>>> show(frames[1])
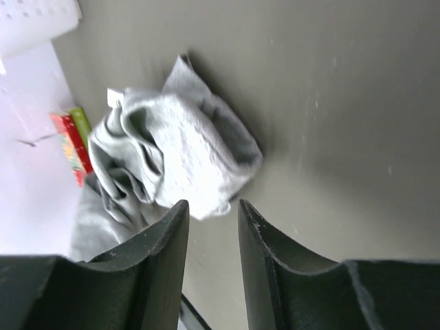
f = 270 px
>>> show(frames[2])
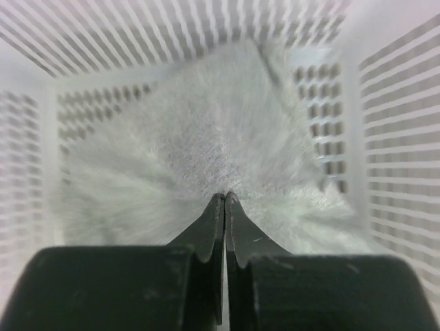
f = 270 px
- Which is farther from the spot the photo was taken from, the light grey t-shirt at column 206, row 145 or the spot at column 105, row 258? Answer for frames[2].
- Out of the light grey t-shirt at column 206, row 145 and the spot at column 105, row 258, the one further from the camera is the light grey t-shirt at column 206, row 145.
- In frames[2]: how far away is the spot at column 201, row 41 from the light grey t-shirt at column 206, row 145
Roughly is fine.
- Going straight from the light grey t-shirt at column 206, row 145 to the spot at column 201, row 41 covers 9 cm.
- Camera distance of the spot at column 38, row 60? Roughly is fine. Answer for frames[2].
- The estimated depth of the spot at column 38, row 60 from the camera is 23 cm.
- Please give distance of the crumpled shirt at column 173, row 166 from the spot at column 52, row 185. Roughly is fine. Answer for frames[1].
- The straight-line distance between the crumpled shirt at column 173, row 166 and the spot at column 52, row 185 is 64 cm.
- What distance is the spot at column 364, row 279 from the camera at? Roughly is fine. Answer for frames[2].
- Along the camera's viewing axis, the spot at column 364, row 279 is 3 cm out.
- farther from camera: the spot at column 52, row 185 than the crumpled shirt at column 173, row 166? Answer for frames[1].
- yep
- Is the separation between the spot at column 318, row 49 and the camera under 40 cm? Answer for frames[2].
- yep
